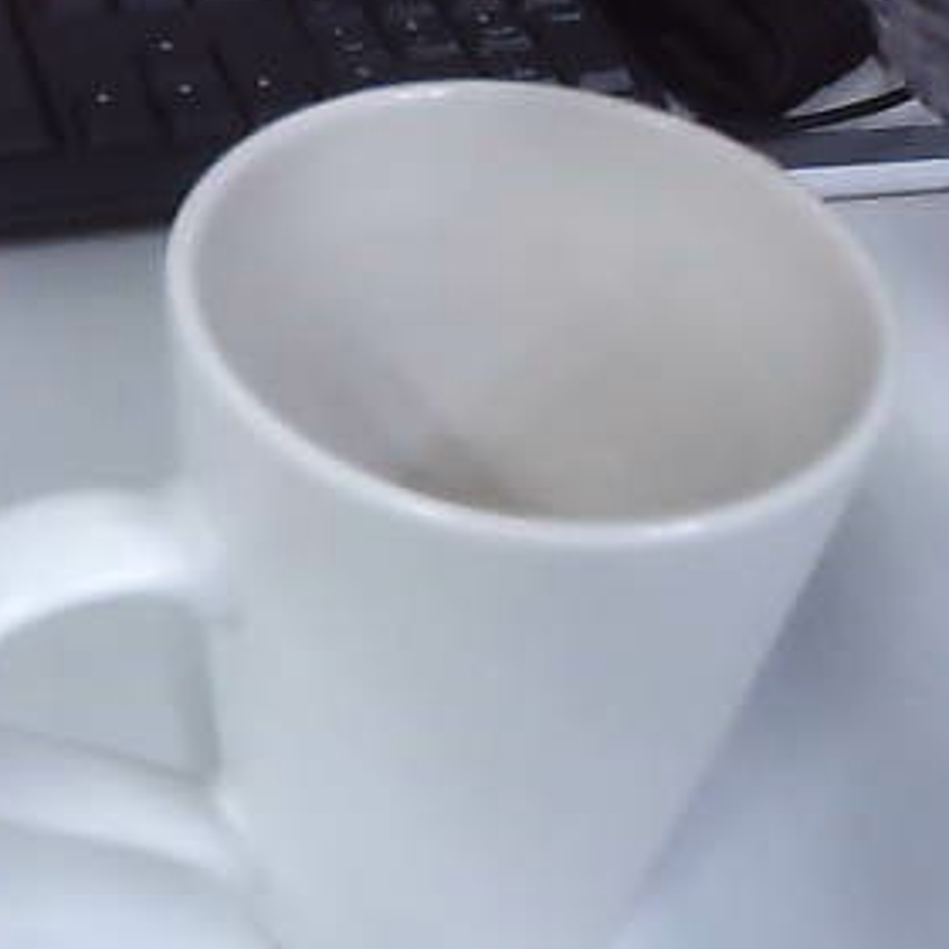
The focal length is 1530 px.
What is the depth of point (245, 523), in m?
0.17
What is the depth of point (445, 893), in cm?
21.3
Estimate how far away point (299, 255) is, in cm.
20.1
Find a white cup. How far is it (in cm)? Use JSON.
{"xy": [530, 360], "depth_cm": 23.0}
